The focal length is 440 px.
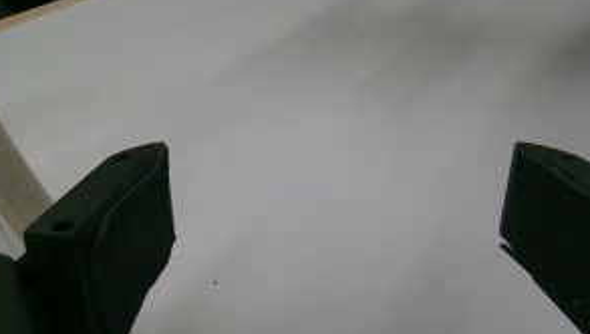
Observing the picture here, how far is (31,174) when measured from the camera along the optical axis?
10.5 cm

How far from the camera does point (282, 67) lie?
0.302 m

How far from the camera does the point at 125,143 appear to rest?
0.804 feet

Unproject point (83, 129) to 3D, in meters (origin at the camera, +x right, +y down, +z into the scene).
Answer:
(-0.123, -0.022, 0.258)

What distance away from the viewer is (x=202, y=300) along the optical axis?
16.5 centimetres

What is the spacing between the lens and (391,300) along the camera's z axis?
15.9 centimetres

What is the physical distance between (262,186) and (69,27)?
0.927ft

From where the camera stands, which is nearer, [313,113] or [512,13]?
[313,113]

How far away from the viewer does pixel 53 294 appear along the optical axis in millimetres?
70

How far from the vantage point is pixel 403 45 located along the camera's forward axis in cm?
31.6

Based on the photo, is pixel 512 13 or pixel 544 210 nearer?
pixel 544 210

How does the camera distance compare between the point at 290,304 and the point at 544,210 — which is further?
the point at 290,304

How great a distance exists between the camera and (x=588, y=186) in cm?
7.7

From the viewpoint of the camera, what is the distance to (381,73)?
0.287m

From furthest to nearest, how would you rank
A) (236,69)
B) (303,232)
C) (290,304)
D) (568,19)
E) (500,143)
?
(568,19) → (236,69) → (500,143) → (303,232) → (290,304)

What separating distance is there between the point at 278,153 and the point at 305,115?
0.037 meters

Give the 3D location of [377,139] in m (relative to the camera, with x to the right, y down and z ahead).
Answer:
(0.044, -0.015, 0.233)

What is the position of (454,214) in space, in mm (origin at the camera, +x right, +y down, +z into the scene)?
(70, 21, 189)

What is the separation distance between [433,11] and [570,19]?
0.106 meters

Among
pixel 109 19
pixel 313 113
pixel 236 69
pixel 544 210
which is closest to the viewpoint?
pixel 544 210

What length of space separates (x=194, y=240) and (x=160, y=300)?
30 millimetres

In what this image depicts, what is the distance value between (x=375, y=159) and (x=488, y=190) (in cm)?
5.5

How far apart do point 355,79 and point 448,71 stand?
61mm
